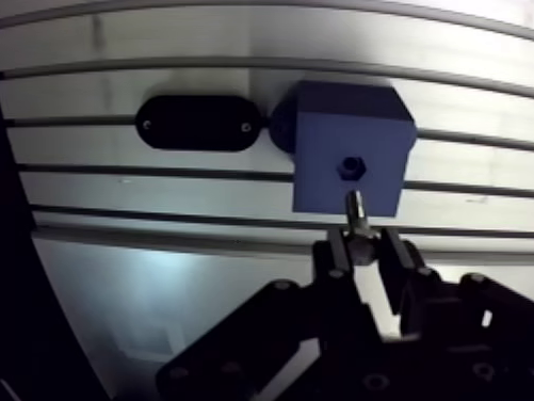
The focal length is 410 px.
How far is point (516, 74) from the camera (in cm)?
28.7
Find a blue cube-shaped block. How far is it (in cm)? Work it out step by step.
Location: (355, 131)
Edge pixels: (295, 146), (409, 151)
Apparent size = √((409 - 295)² + (151 - 146)²) = 114 px
Actual size ≈ 7.4 cm
Distance from the camera = focal length × actual size / apparent size = 410 × 7.4 / 114 = 26.6 cm
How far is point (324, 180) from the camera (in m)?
0.27
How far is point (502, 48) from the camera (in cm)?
27.7
